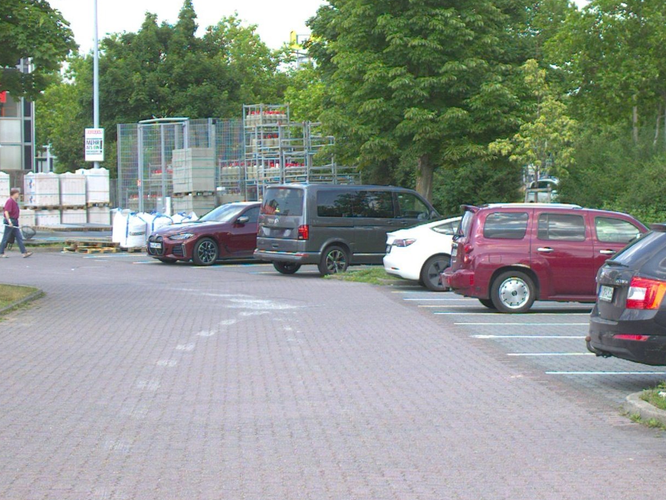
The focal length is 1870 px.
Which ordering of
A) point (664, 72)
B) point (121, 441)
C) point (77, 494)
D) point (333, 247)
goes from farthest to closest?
point (664, 72), point (333, 247), point (121, 441), point (77, 494)

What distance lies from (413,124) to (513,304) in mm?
20144

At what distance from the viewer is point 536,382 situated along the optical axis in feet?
54.0

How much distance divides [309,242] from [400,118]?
9247mm

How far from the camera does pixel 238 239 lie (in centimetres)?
4367

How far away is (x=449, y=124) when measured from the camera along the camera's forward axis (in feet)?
151

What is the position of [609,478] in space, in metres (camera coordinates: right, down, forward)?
(1.61, 1.31, 10.85)

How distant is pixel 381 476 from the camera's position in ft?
35.3

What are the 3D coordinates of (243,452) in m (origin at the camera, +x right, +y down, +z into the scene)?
(-0.56, 1.26, 11.77)

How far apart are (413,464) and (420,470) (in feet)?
0.89

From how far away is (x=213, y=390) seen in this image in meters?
15.8

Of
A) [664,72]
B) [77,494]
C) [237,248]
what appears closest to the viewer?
[77,494]

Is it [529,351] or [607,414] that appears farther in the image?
[529,351]

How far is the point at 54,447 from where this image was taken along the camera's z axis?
11929 millimetres

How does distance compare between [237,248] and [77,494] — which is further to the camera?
[237,248]

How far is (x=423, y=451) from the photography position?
39.1 feet

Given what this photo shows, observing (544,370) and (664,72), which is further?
(664,72)

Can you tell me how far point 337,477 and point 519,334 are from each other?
12.3 meters

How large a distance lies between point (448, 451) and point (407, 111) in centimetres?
3554

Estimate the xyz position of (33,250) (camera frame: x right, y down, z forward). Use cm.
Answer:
(-776, 1, 4835)

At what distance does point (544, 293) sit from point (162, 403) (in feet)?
41.0

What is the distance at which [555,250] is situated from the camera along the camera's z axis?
87.7 ft

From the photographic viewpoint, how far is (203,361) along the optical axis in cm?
1868
